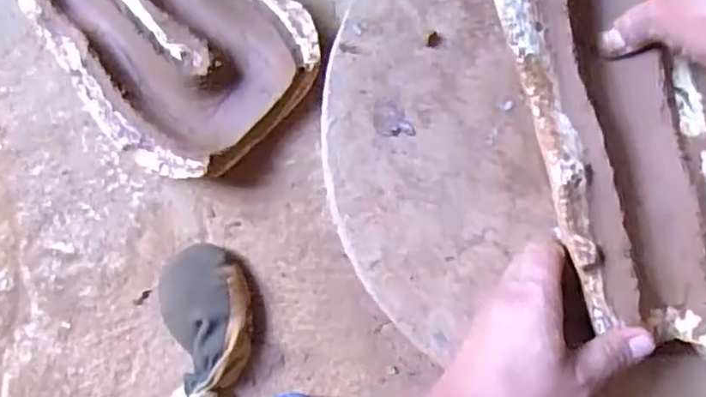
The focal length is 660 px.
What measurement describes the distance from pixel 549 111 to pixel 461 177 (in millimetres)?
75

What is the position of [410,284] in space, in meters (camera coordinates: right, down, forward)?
(0.037, 0.058, 0.440)

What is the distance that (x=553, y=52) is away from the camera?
40.3 centimetres

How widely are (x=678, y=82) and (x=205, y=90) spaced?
431mm

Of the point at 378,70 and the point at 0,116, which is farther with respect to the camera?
the point at 0,116

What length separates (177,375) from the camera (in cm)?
69.1

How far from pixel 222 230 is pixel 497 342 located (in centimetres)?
41.1

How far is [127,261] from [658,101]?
533 millimetres

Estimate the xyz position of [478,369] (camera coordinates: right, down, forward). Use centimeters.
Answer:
(6.7, 9.3, 35.9)

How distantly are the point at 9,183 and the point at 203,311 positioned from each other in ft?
0.870

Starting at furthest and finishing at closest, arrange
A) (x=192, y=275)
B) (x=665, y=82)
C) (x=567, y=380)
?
(x=192, y=275), (x=665, y=82), (x=567, y=380)

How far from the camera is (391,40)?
454mm

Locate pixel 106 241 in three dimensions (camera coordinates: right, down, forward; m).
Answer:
(-0.271, 0.047, 0.700)

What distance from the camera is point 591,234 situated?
0.391 metres

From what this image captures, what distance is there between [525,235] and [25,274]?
534 mm

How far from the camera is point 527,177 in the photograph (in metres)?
0.455

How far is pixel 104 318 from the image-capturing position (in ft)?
2.270

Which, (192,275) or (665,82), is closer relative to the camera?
(665,82)

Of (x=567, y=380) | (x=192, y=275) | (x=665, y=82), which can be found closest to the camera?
(x=567, y=380)

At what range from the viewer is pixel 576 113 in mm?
400

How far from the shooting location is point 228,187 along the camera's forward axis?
715 mm

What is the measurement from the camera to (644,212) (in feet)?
1.330

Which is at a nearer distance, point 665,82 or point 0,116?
point 665,82
